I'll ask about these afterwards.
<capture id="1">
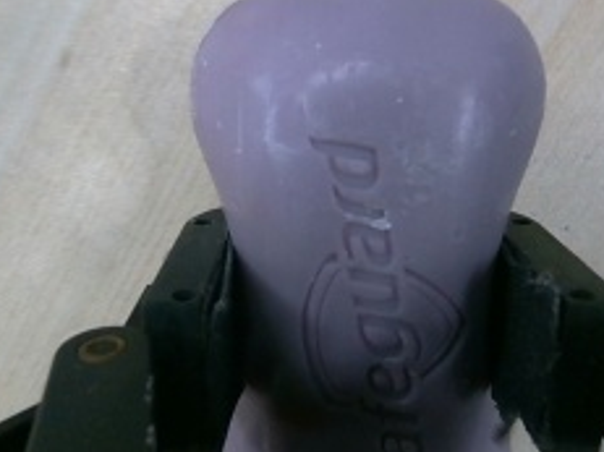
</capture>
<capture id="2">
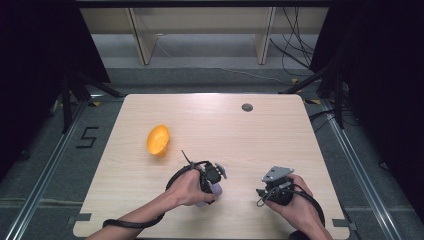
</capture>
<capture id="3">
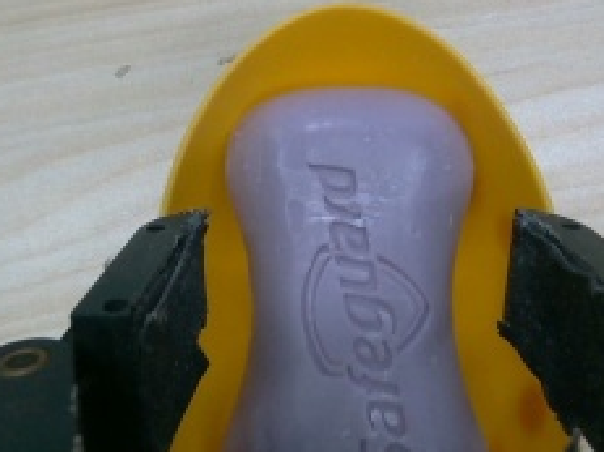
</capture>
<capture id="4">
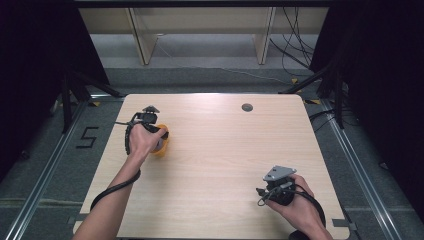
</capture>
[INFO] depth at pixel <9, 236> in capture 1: 11.9 cm.
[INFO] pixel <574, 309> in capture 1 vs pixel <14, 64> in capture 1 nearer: Pixel <574, 309> in capture 1.
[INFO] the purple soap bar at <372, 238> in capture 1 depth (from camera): 7.5 cm.
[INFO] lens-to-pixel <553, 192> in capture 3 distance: 16.2 cm.
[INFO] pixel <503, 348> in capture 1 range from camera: 8.4 cm.
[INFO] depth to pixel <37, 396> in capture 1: 12.6 cm.
